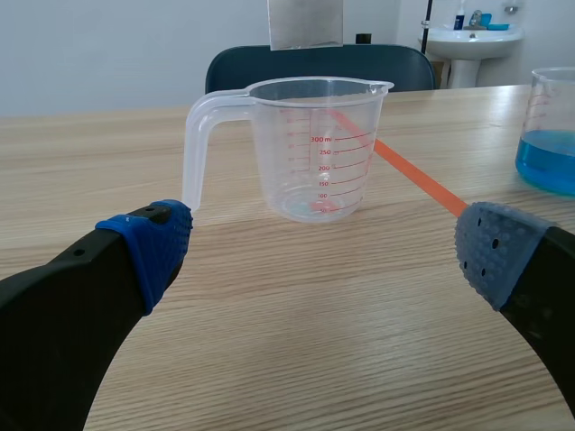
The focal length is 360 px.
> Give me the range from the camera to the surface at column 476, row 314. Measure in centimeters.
Roughly 17.7 centimeters from the viewpoint.
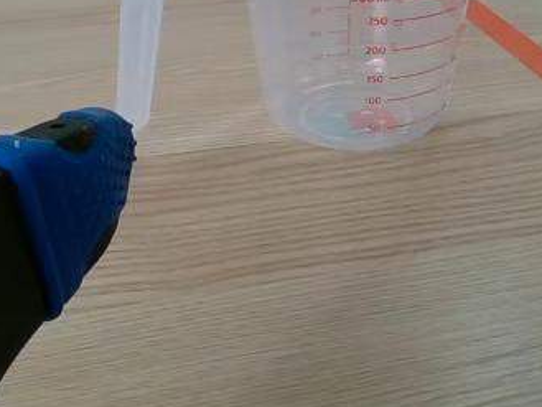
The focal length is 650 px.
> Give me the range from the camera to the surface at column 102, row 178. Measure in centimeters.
Roughly 10.6 centimeters from the viewpoint.
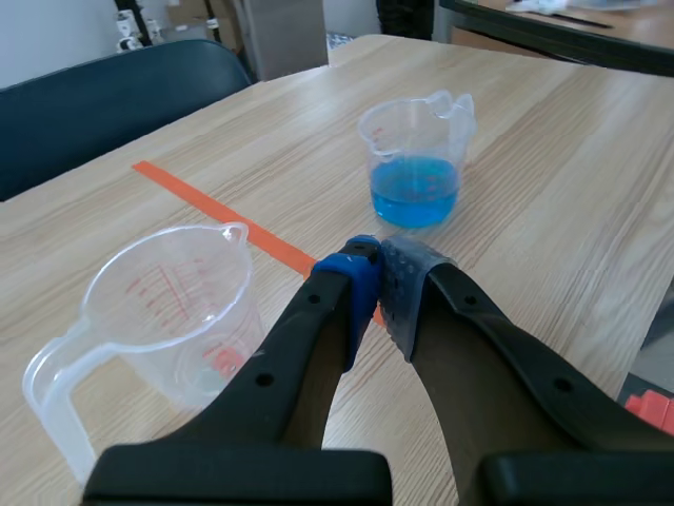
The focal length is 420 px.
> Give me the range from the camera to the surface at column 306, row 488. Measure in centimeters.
Roughly 4.1 centimeters from the viewpoint.
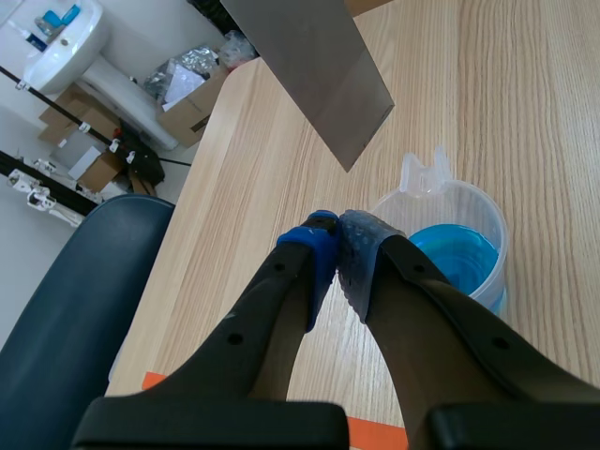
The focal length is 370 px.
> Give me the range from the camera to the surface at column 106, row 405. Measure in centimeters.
Roughly 4.6 centimeters from the viewpoint.
